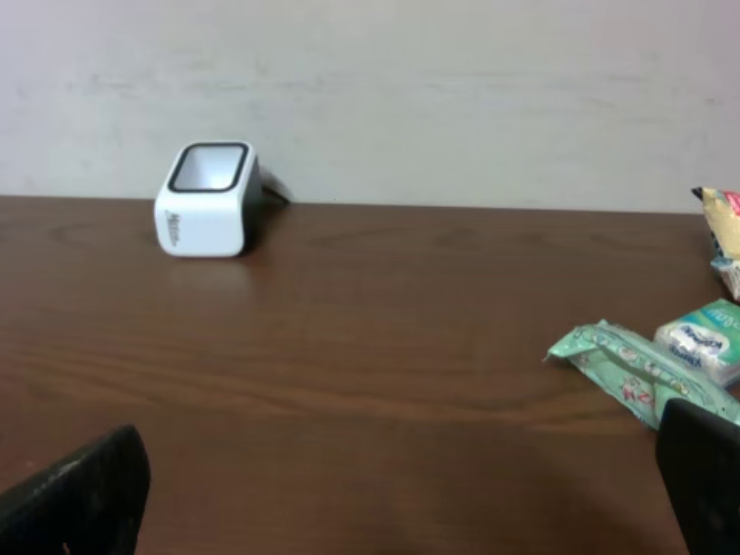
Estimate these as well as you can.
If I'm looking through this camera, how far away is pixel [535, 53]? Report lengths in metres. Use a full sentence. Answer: Relative to the camera, pixel [535, 53] sits at a depth of 0.500 metres.
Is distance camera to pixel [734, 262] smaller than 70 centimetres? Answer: yep
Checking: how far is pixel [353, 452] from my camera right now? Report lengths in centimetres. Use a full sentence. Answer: From the lens, pixel [353, 452] is about 29.8 centimetres away.
